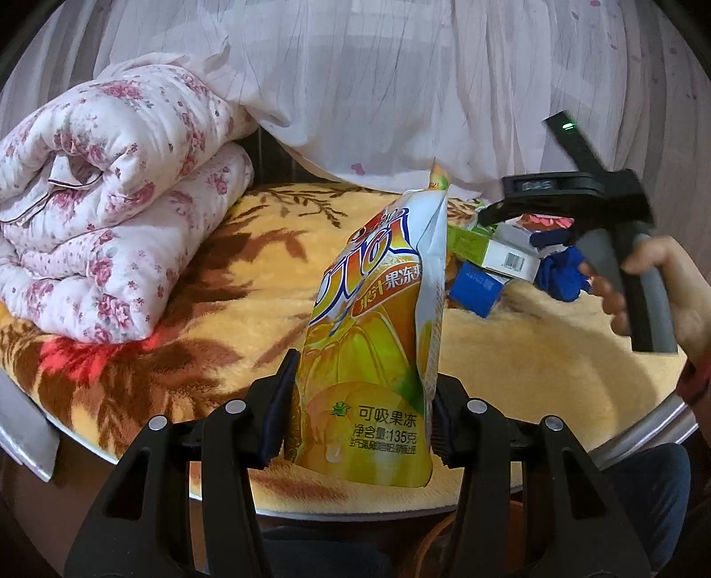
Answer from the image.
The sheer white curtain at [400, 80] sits 46.0 cm from the camera.
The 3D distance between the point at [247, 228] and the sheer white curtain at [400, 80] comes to 44.8 cm.
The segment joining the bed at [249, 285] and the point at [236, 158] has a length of 32.1 cm.
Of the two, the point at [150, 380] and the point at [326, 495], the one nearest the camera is the point at [326, 495].
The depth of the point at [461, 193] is 63.0 cm.
